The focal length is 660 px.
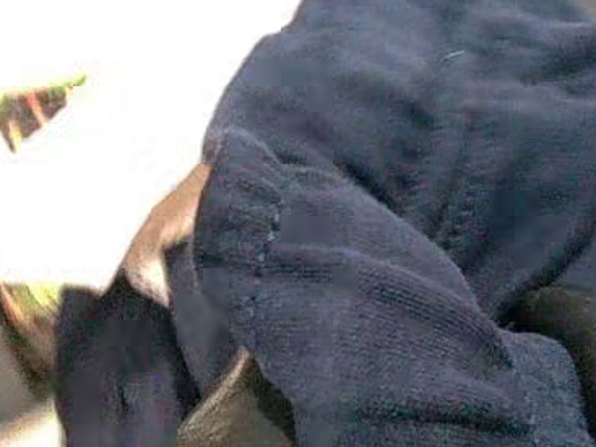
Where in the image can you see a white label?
(77,189)

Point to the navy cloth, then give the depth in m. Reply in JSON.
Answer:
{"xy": [418, 415], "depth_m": 0.056}

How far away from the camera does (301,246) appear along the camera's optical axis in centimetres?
6.7

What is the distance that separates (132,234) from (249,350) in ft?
0.216

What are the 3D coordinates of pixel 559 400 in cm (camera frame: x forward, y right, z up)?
(6.6, 2.8, -1.9)

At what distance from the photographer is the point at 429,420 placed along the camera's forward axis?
56 millimetres

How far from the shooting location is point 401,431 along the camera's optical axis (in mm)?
55

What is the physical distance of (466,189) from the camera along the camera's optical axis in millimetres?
100

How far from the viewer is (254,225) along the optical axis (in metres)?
0.070

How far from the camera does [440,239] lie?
0.319ft

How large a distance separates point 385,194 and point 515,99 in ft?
0.098

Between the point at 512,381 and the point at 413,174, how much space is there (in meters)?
0.043

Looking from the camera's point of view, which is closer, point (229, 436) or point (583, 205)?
point (229, 436)

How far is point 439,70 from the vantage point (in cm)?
11.2

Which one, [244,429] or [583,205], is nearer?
[244,429]

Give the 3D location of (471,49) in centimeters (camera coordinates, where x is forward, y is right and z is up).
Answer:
(12.0, 3.2, 3.2)

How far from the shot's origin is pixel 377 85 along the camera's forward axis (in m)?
0.102

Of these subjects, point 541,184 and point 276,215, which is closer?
point 276,215

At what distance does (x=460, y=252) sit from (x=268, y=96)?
37mm
